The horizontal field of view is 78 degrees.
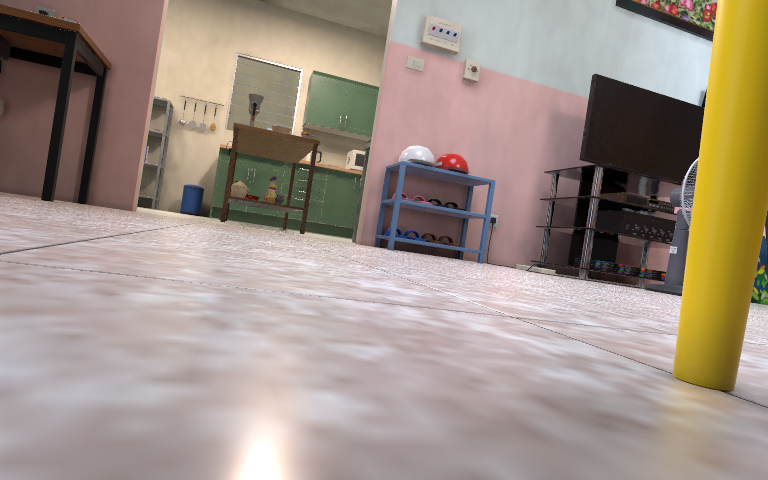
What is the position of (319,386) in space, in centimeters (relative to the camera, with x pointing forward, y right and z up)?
(15.3, -2.1, -4.7)

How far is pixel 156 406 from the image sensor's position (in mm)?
119

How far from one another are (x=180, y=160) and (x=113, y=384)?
666.3 centimetres

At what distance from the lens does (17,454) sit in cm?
8.8

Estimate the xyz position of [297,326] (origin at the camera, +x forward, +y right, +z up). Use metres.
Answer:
(0.241, -0.044, -0.044)

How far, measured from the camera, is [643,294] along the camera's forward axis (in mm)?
1670

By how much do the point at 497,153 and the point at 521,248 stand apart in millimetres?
687

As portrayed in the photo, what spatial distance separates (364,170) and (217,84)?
12.304 feet

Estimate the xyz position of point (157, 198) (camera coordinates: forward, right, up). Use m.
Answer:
(5.928, -2.837, 0.520)

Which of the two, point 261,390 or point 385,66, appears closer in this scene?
point 261,390

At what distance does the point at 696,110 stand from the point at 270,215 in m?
4.60

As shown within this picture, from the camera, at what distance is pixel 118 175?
2.55 m

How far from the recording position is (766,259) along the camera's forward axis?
13.213 feet

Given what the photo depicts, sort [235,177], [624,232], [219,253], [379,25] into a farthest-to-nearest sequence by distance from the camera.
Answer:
1. [379,25]
2. [235,177]
3. [624,232]
4. [219,253]

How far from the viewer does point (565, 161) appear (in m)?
3.42

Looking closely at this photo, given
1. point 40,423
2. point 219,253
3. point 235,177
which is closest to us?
point 40,423

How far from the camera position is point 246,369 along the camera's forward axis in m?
0.16

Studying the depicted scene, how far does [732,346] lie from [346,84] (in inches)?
260.96

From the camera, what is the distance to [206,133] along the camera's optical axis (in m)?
6.26

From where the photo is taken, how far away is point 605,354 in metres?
0.30

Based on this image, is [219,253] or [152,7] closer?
[219,253]

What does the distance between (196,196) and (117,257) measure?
19.614ft
